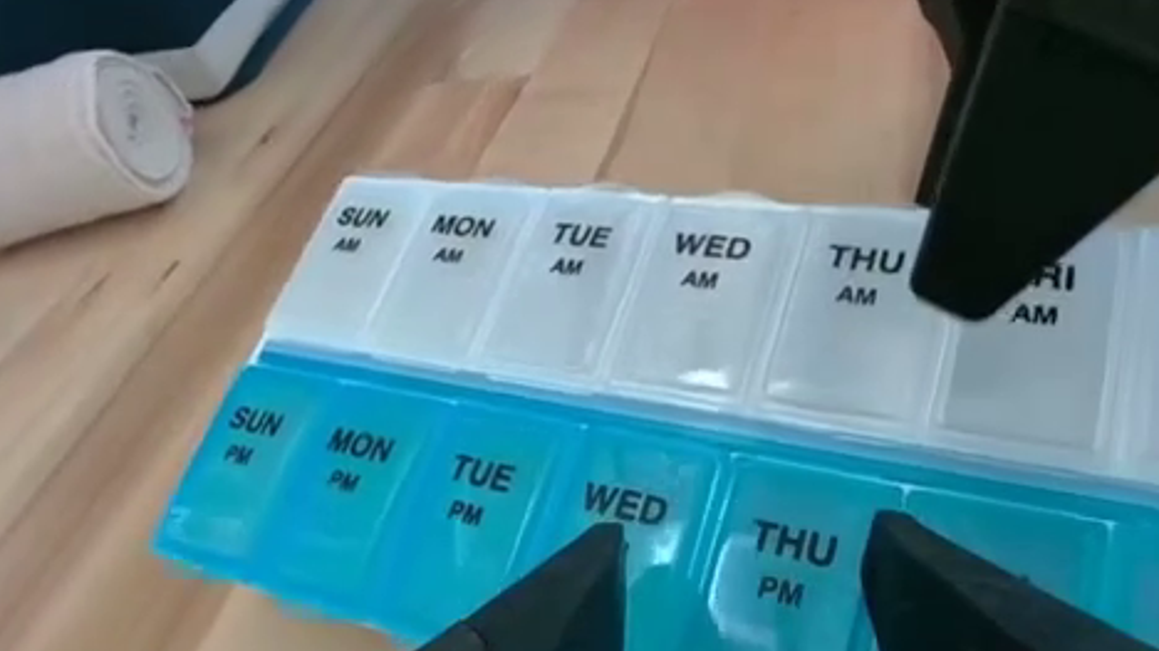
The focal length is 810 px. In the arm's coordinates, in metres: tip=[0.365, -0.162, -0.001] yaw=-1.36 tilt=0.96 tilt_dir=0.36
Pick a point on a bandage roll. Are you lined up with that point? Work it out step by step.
Bandage roll: at (53, 149)
Going straight down, the gripper lands at: (768, 585)
Gap right in the image ~ -0.199 m
Gap up in the image ~ 0.147 m
Image right, in the arm's axes = (cos(yaw), sin(yaw)) = (cos(-1.36), sin(-1.36)) = (0.209, -0.978)
Image up, in the arm's axes = (-sin(yaw), cos(yaw)) = (0.978, 0.209)
Move = gap right * image right + gap up * image up = -0.199 * (0.209, -0.978) + 0.147 * (0.978, 0.209) = (0.102, 0.225) m
Target = tip + move = (0.365, -0.162) + (0.102, 0.225) = (0.467, 0.063) m
Distance to move = sqrt(0.102**2 + 0.225**2) = 0.247 m
Lined up (within 0.02 m)? 0.247 >= 0.02, so no
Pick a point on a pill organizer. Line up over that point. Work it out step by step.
Pill organizer: at (1100, 419)
Going straight down, the gripper lands at: (768, 585)
Gap right in the image ~ 0.049 m
Gap up in the image ~ 0.018 m
Image right, in the arm's axes = (cos(yaw), sin(yaw)) = (cos(-1.36), sin(-1.36)) = (0.209, -0.978)
Image up, in the arm's axes = (-sin(yaw), cos(yaw)) = (0.978, 0.209)
Move = gap right * image right + gap up * image up = 0.049 * (0.209, -0.978) + 0.018 * (0.978, 0.209) = (0.028, -0.044) m
Target = tip + move = (0.365, -0.162) + (0.028, -0.044) = (0.393, -0.206) m
Distance to move = sqrt(0.028**2 + (-0.044)**2) = 0.052 m
Lined up before moving (within 0.02 m)? 0.052 >= 0.02, so no
